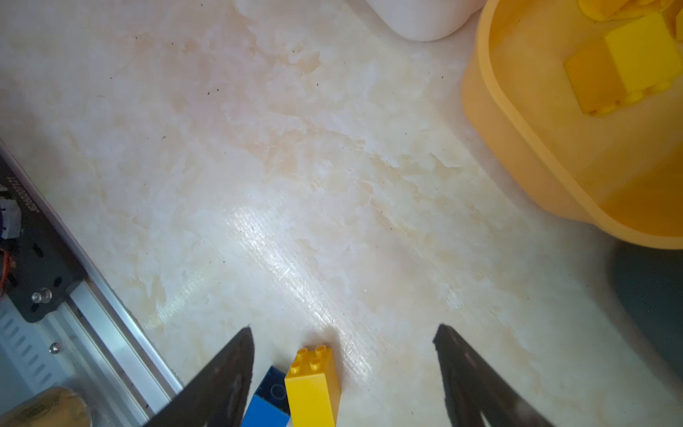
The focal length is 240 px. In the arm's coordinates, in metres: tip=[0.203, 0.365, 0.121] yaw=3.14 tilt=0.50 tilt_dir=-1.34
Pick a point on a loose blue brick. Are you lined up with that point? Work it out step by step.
Loose blue brick: at (268, 406)
Spot straight below the gripper: (358, 270)
Offset right in the picture ≈ -0.067 m
Offset up in the picture ≈ -0.089 m
Picture right, in the arm's axes = (cos(yaw), sin(yaw)) = (cos(3.14), sin(3.14)) = (-1.000, 0.002)
Picture up, in the arm's axes = (-sin(yaw), cos(yaw)) = (-0.002, -1.000)
Move = offset right · picture right + offset up · picture up = -0.067 · (-1.000, 0.002) + (-0.089) · (-0.002, -1.000) = (0.067, 0.089) m
Goal = tip + move = (0.203, 0.365) + (0.067, 0.089) = (0.270, 0.454) m
Length of the move = √(0.067² + 0.089²) = 0.111 m
Lined up (within 0.02 m)? 0.111 ≥ 0.02, so no
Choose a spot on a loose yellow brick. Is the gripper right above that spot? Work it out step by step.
Loose yellow brick: at (314, 384)
Spot straight below the gripper: (358, 270)
Offset right in the picture ≈ -0.031 m
Offset up in the picture ≈ -0.071 m
Picture right, in the arm's axes = (cos(yaw), sin(yaw)) = (cos(3.14), sin(3.14)) = (-1.000, 0.002)
Picture up, in the arm's axes = (-sin(yaw), cos(yaw)) = (-0.002, -1.000)
Move = offset right · picture right + offset up · picture up = -0.031 · (-1.000, 0.002) + (-0.071) · (-0.002, -1.000) = (0.031, 0.071) m
Goal = tip + move = (0.203, 0.365) + (0.031, 0.071) = (0.234, 0.436) m
Length of the move = √(0.031² + 0.071²) = 0.077 m
Lined up (within 0.02 m)? 0.077 ≥ 0.02, so no
